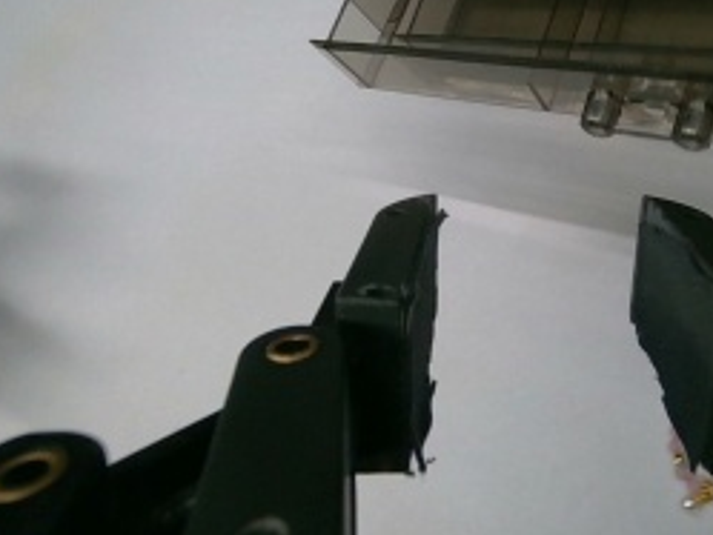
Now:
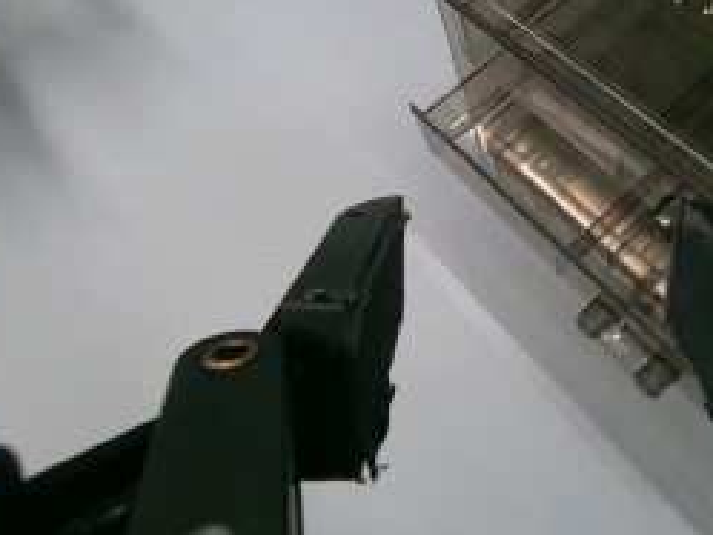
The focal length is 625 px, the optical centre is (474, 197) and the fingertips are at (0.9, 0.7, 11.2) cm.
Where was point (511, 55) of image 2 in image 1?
out of view
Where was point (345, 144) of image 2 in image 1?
[300, 152]
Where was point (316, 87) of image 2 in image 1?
[248, 124]
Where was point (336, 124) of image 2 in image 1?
[282, 143]
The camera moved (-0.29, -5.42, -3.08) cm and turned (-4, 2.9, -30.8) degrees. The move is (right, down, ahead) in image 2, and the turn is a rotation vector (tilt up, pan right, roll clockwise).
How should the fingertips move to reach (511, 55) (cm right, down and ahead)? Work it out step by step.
In image 1: out of view, so can't triangulate
Estimated depth ≈ 19.8 cm
Right of the camera = (x - centre x) × depth / focal length = (511 - 474) × 19.8 / 625 = 1.2 cm
Down from the camera = (y - centre y) × depth / focal length = (55 - 197) × 19.8 / 625 = -4.5 cm
From the fingertips = (right, down, depth) - fingertips = (1.2, -4.5, 19.8) - (0.9, 0.7, 11.2) = (0.3, -5.2, 8.6) cm
Would closing now pinch that exact spot? no
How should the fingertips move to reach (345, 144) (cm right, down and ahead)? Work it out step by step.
In image 1: (300, 152)
Lens distortion: small
Without the rotation = (300, 152) rotated by (4, -2.9, 30.8) degrees = (325, 15)
Parallax in y = 15 - 144 = -129 px
Pixels from centre = 15 - 197 = -182 px
Depth = (focal length × move down - pixels from centre × move ahead) / parallax = (625 × (-5.42) - (-182) × (-3.08)) / (-129) = (-3387.5 - 560.56) / (-129) = -3948.06 / (-129) = 30.6 cm
Right of the camera = (x - centre x) × depth / focal length = (345 - 474) × 30.6 / 625 = -6.3 cm
Down from the camera = (y - centre y) × depth / focal length = (144 - 197) × 30.6 / 625 = -2.6 cm
From the fingertips = (right, down, depth) - fingertips = (-6.3, -2.6, 30.6) - (0.9, 0.7, 11.2) = (-7.2, -3.3, 19.4) cm
Would closing now pinch that exact spot? no
